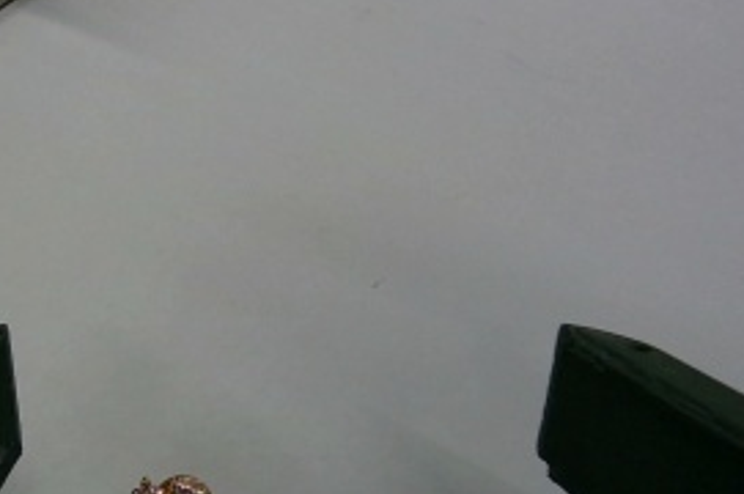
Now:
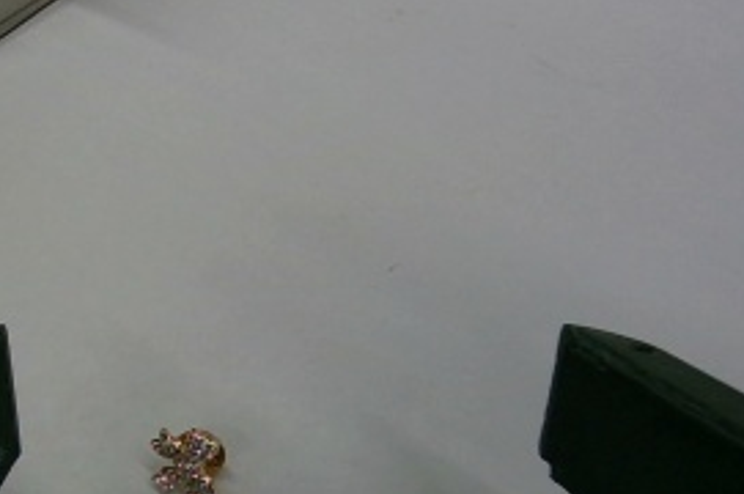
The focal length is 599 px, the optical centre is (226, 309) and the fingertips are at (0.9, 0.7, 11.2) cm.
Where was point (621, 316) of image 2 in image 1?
[618, 315]
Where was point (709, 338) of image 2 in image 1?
[706, 338]
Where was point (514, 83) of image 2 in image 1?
[491, 82]
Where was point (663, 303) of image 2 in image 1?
[657, 303]
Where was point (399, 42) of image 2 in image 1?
[369, 41]
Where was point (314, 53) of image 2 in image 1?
[282, 54]
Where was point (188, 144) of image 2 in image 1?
[159, 149]
